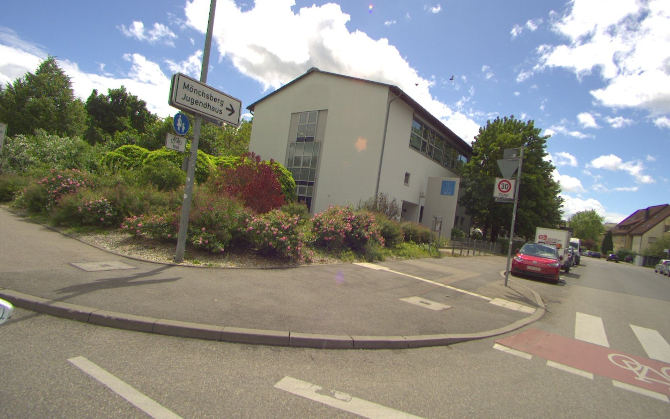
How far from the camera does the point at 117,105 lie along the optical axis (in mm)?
37897

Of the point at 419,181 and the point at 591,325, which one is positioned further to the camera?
the point at 419,181

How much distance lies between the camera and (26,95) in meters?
24.9

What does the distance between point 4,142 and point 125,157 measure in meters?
8.77

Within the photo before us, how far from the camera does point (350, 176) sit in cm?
2710

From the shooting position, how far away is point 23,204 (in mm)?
14768

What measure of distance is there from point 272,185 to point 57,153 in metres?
18.9

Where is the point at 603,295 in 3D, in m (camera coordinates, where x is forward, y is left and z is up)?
(12.72, -9.87, -2.71)

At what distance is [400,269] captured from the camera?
35.2 ft

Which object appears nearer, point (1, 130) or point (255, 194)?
point (255, 194)

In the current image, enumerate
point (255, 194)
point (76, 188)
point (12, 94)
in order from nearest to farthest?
1. point (255, 194)
2. point (76, 188)
3. point (12, 94)

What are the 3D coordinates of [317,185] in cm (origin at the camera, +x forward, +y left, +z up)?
(2937, 167, 273)

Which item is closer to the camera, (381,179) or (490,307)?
(490,307)

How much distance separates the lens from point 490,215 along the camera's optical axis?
1311 inches

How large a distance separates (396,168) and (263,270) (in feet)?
70.6

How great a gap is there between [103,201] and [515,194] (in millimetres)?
12224

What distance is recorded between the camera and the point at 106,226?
10.5 meters

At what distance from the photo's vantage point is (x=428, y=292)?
8083mm

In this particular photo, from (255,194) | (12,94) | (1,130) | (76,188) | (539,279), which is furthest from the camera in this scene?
(12,94)

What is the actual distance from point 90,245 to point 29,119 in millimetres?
24182

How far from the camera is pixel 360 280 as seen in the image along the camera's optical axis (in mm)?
8069

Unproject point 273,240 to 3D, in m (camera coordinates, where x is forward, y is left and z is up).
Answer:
(8.36, 1.52, -0.50)

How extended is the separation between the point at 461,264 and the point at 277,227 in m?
9.89
